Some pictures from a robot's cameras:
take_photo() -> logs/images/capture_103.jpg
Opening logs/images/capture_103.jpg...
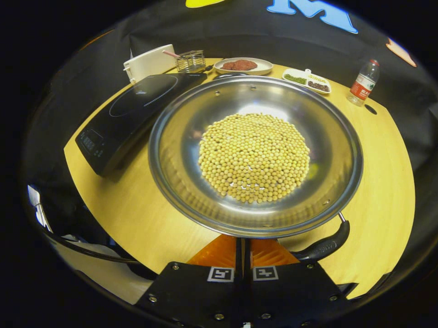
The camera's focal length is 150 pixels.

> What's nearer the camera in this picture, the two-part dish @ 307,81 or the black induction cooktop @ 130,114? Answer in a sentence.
The nearer to the camera, of the two-part dish @ 307,81 and the black induction cooktop @ 130,114, is the black induction cooktop.
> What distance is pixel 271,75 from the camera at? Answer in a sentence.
Seen from the camera, pixel 271,75 lies at a depth of 0.371 m.
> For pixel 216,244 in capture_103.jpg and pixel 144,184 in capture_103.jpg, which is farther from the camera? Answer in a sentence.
Checking pixel 216,244 in capture_103.jpg against pixel 144,184 in capture_103.jpg, the farther from the camera turns out to be pixel 144,184 in capture_103.jpg.
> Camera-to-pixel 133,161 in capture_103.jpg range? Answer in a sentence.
Relative to the camera, pixel 133,161 in capture_103.jpg sits at a depth of 0.234 m.
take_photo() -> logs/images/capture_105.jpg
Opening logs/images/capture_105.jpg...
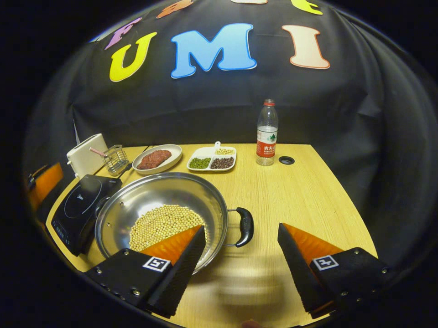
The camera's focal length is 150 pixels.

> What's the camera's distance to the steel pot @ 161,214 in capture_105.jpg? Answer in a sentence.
The steel pot @ 161,214 in capture_105.jpg is at a depth of 0.297 m.
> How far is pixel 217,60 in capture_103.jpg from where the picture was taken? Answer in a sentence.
The scene depth at pixel 217,60 in capture_103.jpg is 0.513 m.
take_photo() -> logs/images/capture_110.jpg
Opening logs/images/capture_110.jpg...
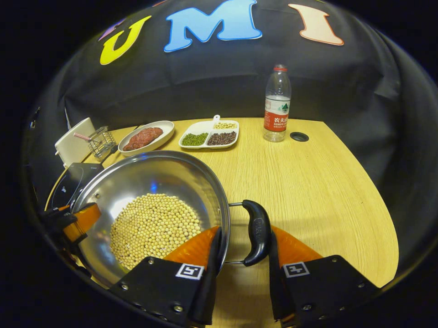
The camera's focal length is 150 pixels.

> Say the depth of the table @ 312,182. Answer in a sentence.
The distance from the camera to the table @ 312,182 is 0.228 m.
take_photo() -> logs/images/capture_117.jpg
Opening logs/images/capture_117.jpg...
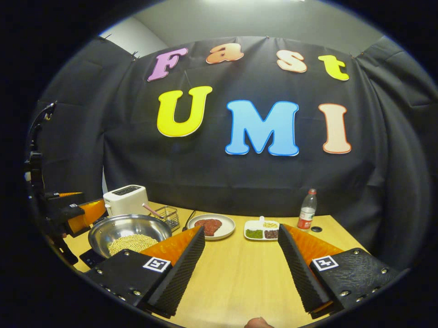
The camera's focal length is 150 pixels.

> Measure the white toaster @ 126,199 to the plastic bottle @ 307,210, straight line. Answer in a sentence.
Going straight from the white toaster @ 126,199 to the plastic bottle @ 307,210 covers 0.733 m.
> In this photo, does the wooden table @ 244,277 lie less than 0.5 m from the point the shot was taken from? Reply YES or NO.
YES
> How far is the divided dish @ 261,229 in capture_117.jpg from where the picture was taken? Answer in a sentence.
From where the picture was taken, the divided dish @ 261,229 in capture_117.jpg is about 0.518 m away.
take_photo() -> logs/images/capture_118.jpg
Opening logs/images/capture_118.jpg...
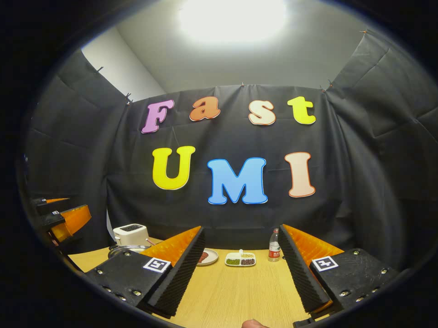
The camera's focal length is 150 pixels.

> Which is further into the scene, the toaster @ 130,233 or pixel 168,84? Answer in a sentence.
Of the toaster @ 130,233 and pixel 168,84, the one farther from the camera is pixel 168,84.
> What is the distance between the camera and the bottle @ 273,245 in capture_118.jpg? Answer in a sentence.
Seen from the camera, the bottle @ 273,245 in capture_118.jpg lies at a depth of 0.561 m.
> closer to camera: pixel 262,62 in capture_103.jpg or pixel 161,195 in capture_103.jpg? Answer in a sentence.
For pixel 262,62 in capture_103.jpg versus pixel 161,195 in capture_103.jpg, closer to the camera is pixel 161,195 in capture_103.jpg.
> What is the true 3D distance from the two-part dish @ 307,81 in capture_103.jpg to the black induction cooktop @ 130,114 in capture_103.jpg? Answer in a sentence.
The two-part dish @ 307,81 in capture_103.jpg and the black induction cooktop @ 130,114 in capture_103.jpg are 0.489 m apart.
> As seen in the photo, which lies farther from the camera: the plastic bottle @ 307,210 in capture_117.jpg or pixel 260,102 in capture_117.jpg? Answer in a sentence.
Of the pair the plastic bottle @ 307,210 in capture_117.jpg and pixel 260,102 in capture_117.jpg, the one farther out is pixel 260,102 in capture_117.jpg.
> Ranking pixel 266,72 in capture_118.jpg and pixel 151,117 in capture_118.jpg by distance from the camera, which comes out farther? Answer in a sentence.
Of the pair pixel 266,72 in capture_118.jpg and pixel 151,117 in capture_118.jpg, the one farther out is pixel 266,72 in capture_118.jpg.
